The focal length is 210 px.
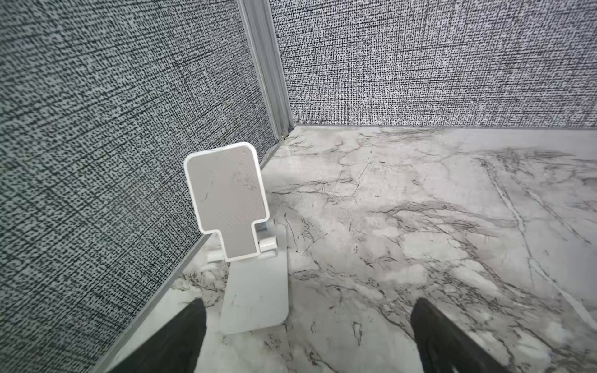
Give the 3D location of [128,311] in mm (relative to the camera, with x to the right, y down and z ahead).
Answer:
(-230, 145, 268)

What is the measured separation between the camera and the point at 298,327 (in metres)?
0.189

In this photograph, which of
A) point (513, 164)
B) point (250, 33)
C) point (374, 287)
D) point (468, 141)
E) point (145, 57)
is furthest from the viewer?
point (250, 33)

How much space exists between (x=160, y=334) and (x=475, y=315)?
0.220 m

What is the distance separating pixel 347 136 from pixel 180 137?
285 mm

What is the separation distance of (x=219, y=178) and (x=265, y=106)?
1.155 ft

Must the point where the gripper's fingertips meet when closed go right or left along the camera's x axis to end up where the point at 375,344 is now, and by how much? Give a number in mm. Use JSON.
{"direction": "right", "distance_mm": 56}

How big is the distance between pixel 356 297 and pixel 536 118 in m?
0.430

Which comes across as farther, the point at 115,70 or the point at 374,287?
the point at 115,70

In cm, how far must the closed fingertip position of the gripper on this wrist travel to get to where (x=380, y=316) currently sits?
12.2

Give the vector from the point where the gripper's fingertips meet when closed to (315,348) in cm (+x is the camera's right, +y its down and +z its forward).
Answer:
(0.7, 7.3, 8.2)

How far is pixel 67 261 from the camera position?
0.214m

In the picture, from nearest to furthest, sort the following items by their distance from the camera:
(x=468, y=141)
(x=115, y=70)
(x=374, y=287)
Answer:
(x=374, y=287)
(x=115, y=70)
(x=468, y=141)

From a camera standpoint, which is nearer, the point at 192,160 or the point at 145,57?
the point at 192,160

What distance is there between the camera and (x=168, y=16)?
27.6 centimetres

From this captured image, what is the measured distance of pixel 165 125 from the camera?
11.34 inches

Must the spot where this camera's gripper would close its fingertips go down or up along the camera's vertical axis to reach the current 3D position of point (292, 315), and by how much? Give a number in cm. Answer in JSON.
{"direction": "down", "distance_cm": 5.9}

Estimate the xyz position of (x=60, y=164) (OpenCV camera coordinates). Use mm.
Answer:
(-240, -25, 203)

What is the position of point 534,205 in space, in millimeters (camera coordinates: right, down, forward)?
(256, 15, 233)

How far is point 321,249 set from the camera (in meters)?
0.241

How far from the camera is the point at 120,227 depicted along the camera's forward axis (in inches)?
9.95

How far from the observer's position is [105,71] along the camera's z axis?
0.224m

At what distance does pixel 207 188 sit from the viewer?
18.8 centimetres

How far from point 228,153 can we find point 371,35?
35.3 cm

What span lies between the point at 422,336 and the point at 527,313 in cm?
15.8

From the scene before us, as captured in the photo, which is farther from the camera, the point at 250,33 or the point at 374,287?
the point at 250,33

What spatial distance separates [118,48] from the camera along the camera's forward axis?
9.11 inches
